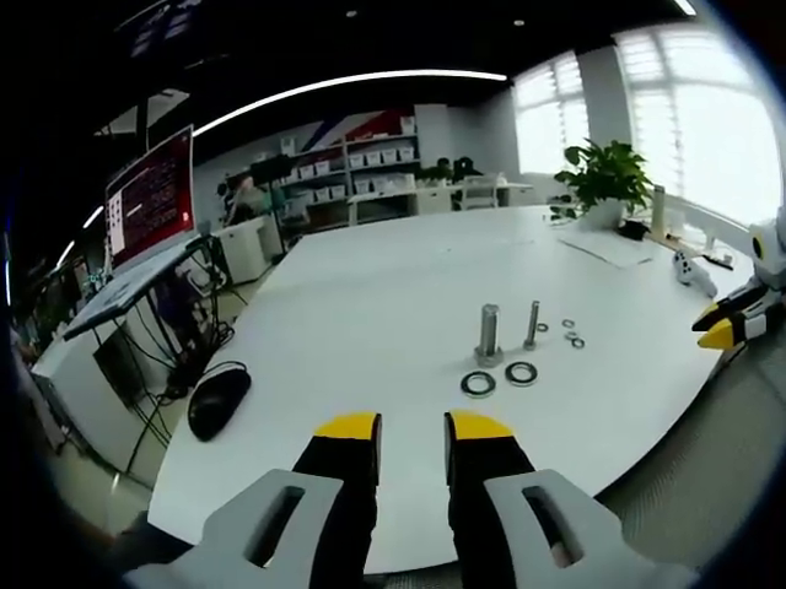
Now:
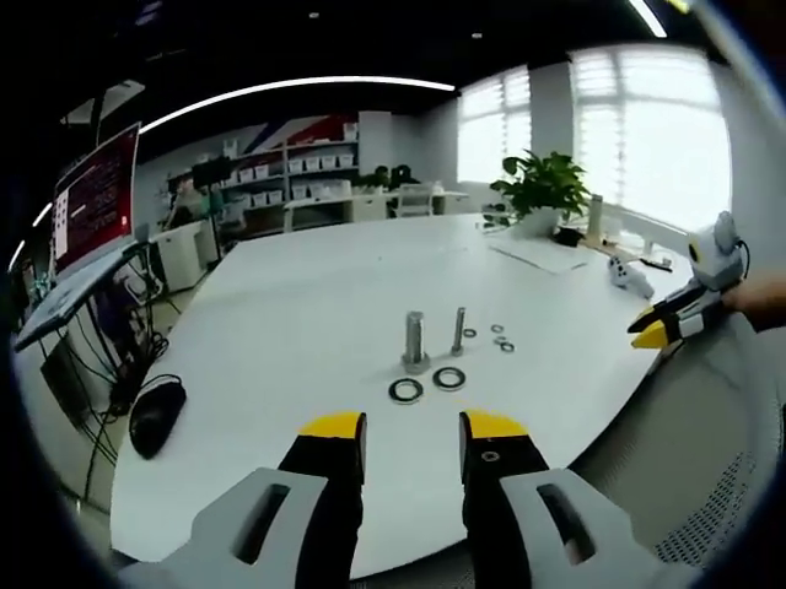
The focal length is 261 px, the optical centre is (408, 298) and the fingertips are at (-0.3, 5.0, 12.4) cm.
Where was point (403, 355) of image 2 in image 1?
[476, 348]
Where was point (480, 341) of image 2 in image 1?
[551, 336]
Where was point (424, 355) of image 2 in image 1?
[497, 348]
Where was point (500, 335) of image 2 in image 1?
[571, 330]
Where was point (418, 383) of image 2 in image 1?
[491, 377]
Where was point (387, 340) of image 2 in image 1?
[459, 333]
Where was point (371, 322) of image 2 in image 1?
[443, 314]
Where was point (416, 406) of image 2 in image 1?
[488, 401]
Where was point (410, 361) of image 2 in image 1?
[483, 354]
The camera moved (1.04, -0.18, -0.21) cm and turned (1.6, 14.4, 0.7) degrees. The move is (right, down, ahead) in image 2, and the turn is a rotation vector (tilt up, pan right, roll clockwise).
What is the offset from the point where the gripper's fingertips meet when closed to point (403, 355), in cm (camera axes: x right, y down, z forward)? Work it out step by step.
Same point in image 1: (476, 348)
Lens distortion: small
Without the rotation = (476, 348) rotated by (-1.6, -14.4, -0.7) degrees = (410, 353)
Disparity in x = 410 - 403 = 7 px, too small to triangulate
Estimated depth ≈ 28.9 cm
Right of the camera = (x - centre x) · depth / focal length = (403 - 408) · 28.9 / 261 = -0.6 cm
Down from the camera = (y - centre y) · depth / focal length = (355 - 298) · 28.9 / 261 = 6.3 cm
From the fingertips = (right, down, depth) - fingertips = (-0.6, 6.3, 28.9) - (-0.3, 5.0, 12.4) = (-0.3, 1.3, 16.5) cm
If I closed now, would that point be between the fingertips? no
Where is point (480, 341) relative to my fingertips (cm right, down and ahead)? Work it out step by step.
Same point in image 1: (551, 336)
Lens distortion: too large to triangulate
Estimated depth ≈ 33.4 cm
Right of the camera ≈ 9.6 cm
Down from the camera ≈ 5.8 cm
From the fingertips = (right, down, depth) - fingertips = (9.6, 5.8, 33.4) - (-0.3, 5.0, 12.4) = (9.9, 0.8, 21.0) cm
If I closed now, would that point be between the fingertips? no
